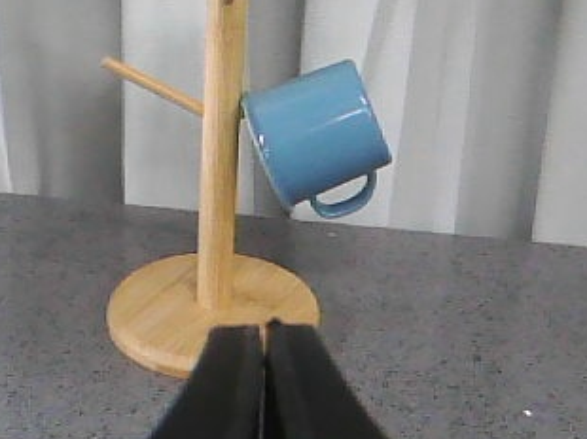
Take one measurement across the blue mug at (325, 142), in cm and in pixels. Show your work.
Real size ≈ 6.6 cm
Endpoints: (264, 167), (377, 122)
Size in the image = √((377 − 264)² + (167 − 122)²) = 122 px
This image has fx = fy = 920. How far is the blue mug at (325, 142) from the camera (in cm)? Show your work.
Distance from the camera = focal length × real size ÷ size in the image = 920 × 6.6 ÷ 122 = 49.8 cm
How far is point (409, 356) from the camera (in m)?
0.553
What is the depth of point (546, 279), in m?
0.646
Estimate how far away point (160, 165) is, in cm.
73.0
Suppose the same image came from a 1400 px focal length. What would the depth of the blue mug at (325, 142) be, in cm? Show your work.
Distance from the camera = focal length × real size ÷ size in the image = 1400 × 6.6 ÷ 122 = 75.7 cm
